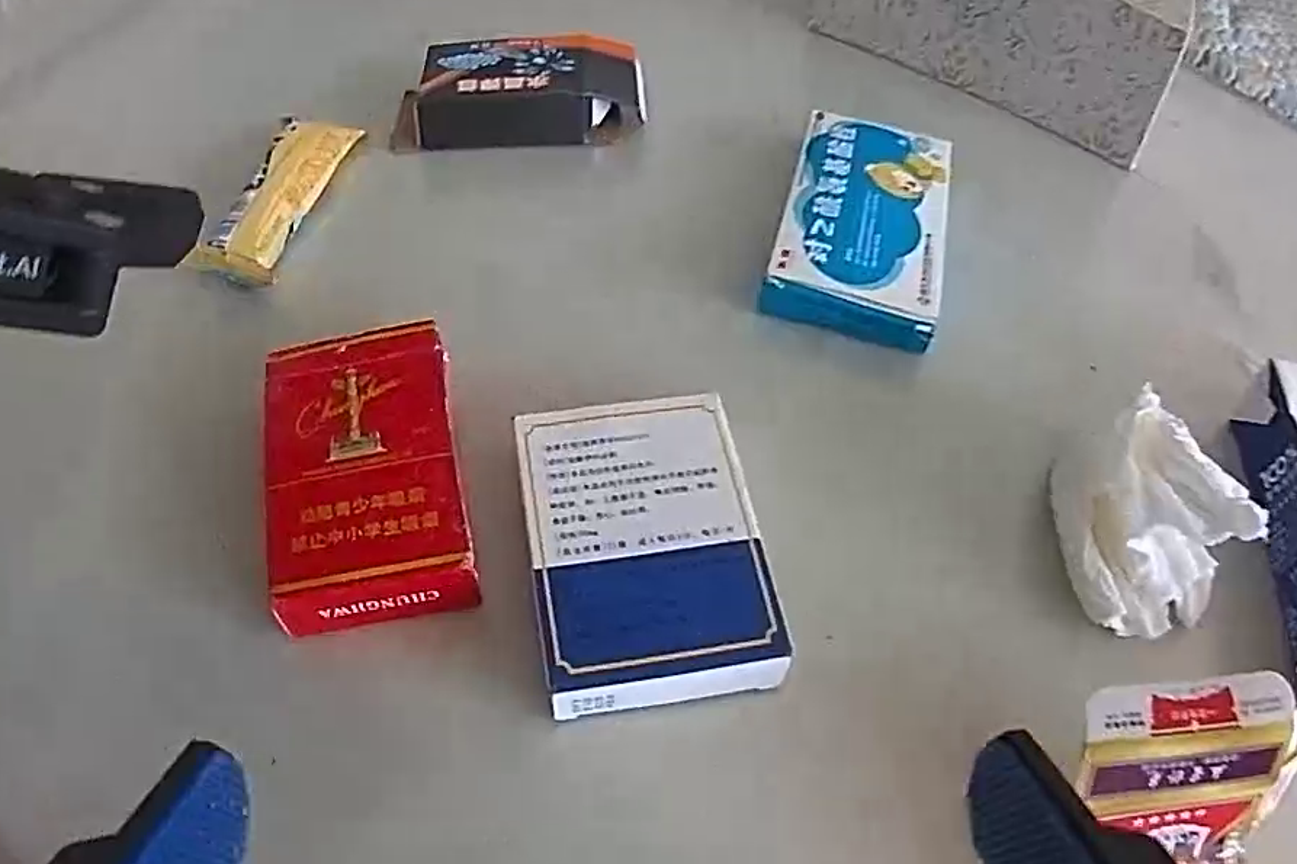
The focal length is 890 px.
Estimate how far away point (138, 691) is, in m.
0.226
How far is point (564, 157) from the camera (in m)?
0.351
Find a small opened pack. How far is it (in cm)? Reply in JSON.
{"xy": [1180, 773], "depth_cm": 17.4}
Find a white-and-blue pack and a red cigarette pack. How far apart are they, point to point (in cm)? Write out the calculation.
White-and-blue pack: pixel (649, 555), depth ≈ 22.9 cm
Red cigarette pack: pixel (366, 478), depth ≈ 23.7 cm
Difference across the image ≈ 7.9 cm
Depth difference = 23.7 − 22.9 = 0.8 cm
Straight-line distance = √(difference across the image² + depth difference²) = √(7.9² + 0.8²) = 7.9 cm
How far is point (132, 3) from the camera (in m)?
0.459
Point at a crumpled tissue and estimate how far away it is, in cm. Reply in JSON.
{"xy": [1143, 519], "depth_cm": 22.0}
